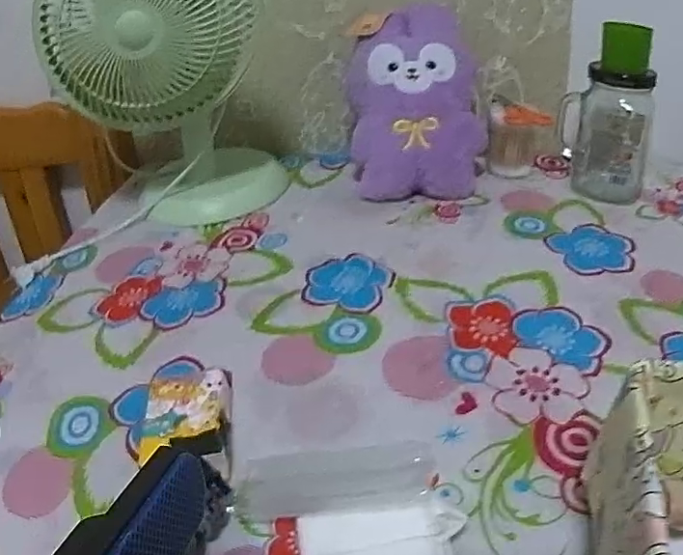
the surface at (459, 341) camera depth (mm) = 417
depth of the surface at (482, 144) (mm) = 614
depth to the surface at (396, 98) (mm) = 591
farther of the surface at (259, 125) and the surface at (307, 214) = surface at (259, 125)
lens-to-surface at (97, 376) distance (mm) = 419
